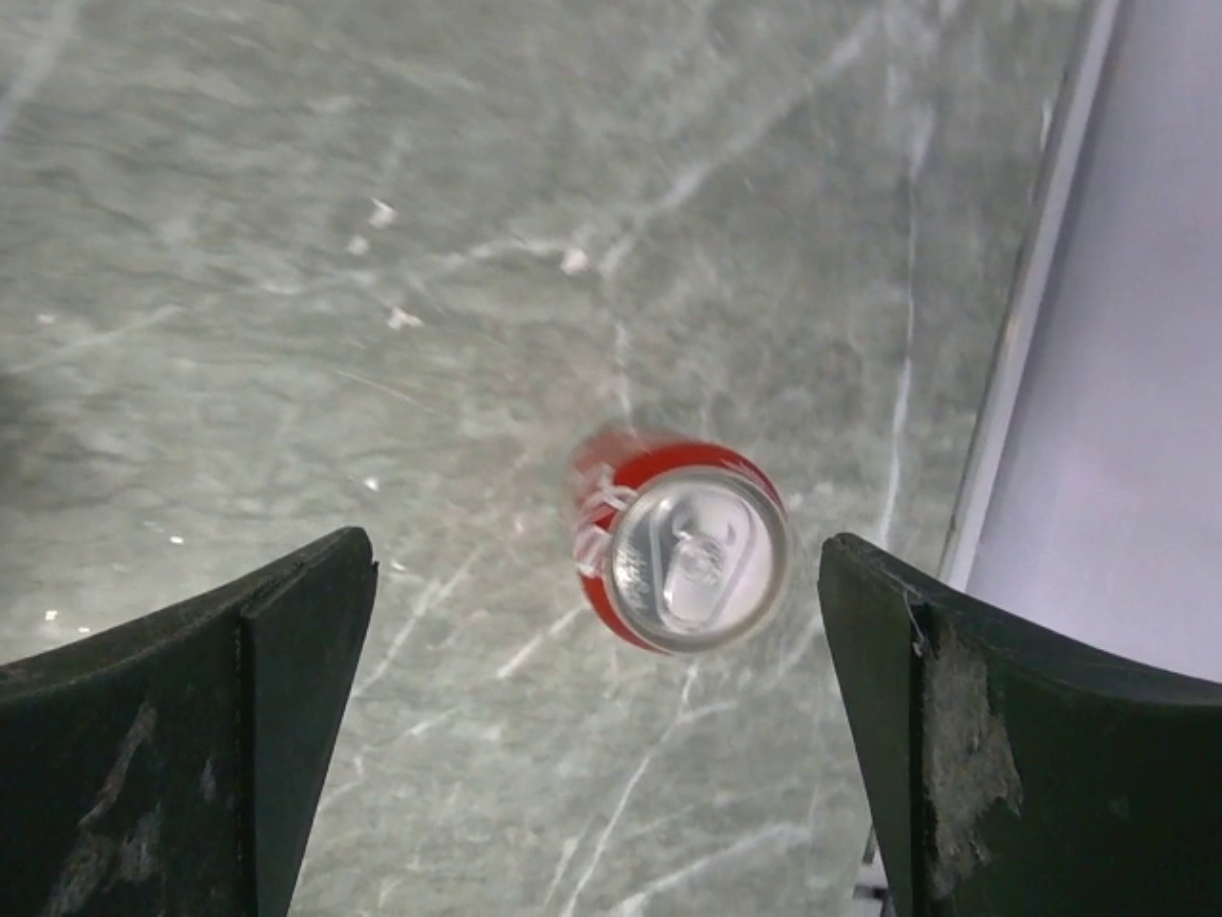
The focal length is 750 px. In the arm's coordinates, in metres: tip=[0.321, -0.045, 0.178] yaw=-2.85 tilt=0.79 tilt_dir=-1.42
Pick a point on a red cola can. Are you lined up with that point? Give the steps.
Red cola can: pixel (676, 524)
Where the gripper would land if lowered straight down: (561, 452)
Gap right in the picture ≈ 0.026 m
Gap up in the picture ≈ -0.009 m
Picture right, in the arm's axes = (cos(yaw), sin(yaw)) = (cos(-2.85), sin(-2.85)) = (-0.958, -0.287)
Picture up, in the arm's axes = (-sin(yaw), cos(yaw)) = (0.287, -0.958)
Move = gap right × picture right + gap up × picture up = 0.026 × (-0.958, -0.287) + (-0.009) × (0.287, -0.958) = (-0.027, 0.001) m
New position = tip + move = (0.321, -0.045) + (-0.027, 0.001) = (0.294, -0.044) m
Distance to move = √((-0.027)² + 0.001²) = 0.027 m
Lined up (within 0.02 m)? 0.027 ≥ 0.02, so no
